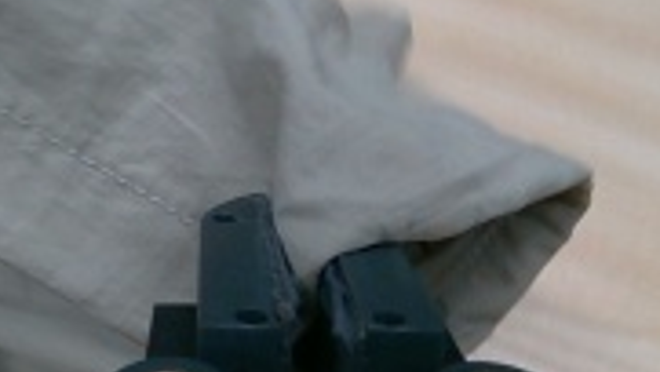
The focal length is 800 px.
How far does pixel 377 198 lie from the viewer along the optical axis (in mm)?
106

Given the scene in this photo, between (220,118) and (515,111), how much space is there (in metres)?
0.121

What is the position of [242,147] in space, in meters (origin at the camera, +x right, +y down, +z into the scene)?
(-0.015, -0.006, 0.130)

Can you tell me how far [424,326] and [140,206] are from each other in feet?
0.221

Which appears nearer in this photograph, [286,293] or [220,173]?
[286,293]

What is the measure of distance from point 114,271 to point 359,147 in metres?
0.046

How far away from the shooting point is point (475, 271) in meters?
0.136

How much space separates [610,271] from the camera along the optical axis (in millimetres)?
198

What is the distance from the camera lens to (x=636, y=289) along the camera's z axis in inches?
7.68

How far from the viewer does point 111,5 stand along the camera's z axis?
0.453 ft

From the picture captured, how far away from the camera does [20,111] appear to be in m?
0.138

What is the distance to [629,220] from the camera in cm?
20.9

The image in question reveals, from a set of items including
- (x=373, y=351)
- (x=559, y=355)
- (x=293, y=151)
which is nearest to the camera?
(x=373, y=351)

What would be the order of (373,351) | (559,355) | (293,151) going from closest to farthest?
(373,351) < (293,151) < (559,355)

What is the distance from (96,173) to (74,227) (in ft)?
0.033

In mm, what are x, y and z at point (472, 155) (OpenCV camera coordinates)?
(20, -4, 117)

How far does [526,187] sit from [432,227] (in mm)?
16

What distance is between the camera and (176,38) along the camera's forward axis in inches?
5.45

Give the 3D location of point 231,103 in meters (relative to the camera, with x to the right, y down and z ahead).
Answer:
(-0.017, -0.014, 0.133)

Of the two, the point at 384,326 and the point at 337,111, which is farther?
the point at 337,111

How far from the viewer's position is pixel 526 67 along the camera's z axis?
0.245 m

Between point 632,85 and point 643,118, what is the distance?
0.013 m

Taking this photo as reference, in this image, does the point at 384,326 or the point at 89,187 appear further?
the point at 89,187
